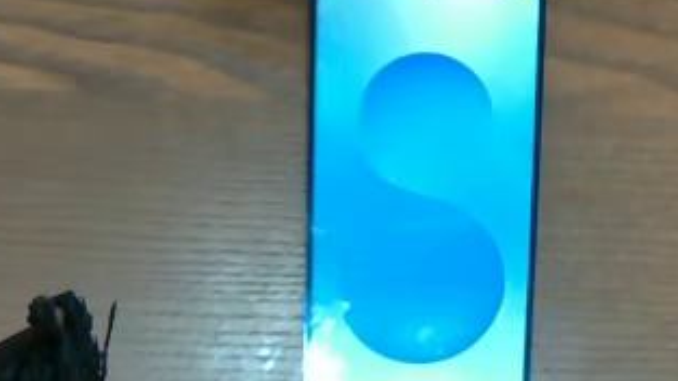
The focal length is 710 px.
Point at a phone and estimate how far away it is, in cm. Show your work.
Position in the image: (425, 18)
Edge pixels: (310, 195), (535, 201)
Span in pixels = √((535 - 310)² + (201 - 195)²) = 225 px
Actual span ≈ 7.3 cm
Depth = focal length · actual span / span in pixels = 710 · 7.3 / 225 = 23.0 cm
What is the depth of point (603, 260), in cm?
24.6
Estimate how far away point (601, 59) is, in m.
0.240
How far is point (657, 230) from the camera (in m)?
0.247
